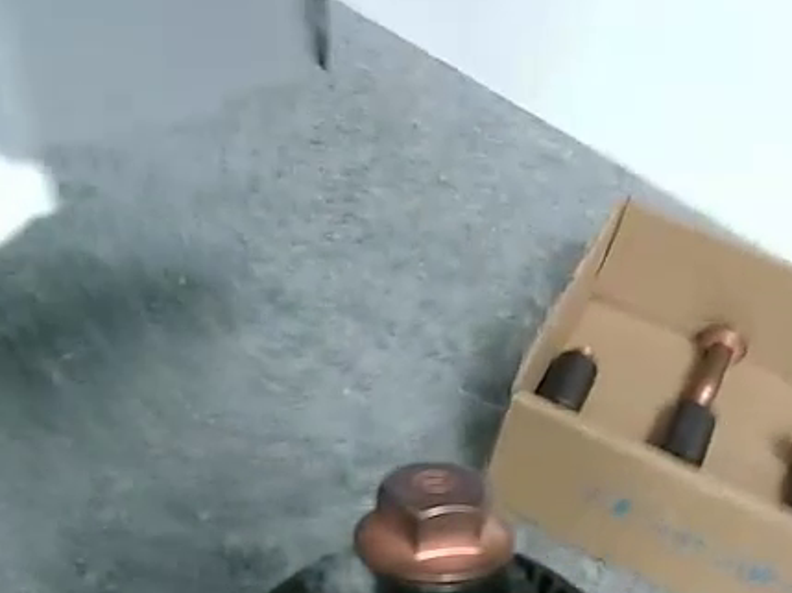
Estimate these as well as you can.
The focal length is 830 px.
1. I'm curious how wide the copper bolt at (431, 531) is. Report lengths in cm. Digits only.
2.1
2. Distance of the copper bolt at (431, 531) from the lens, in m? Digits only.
0.113
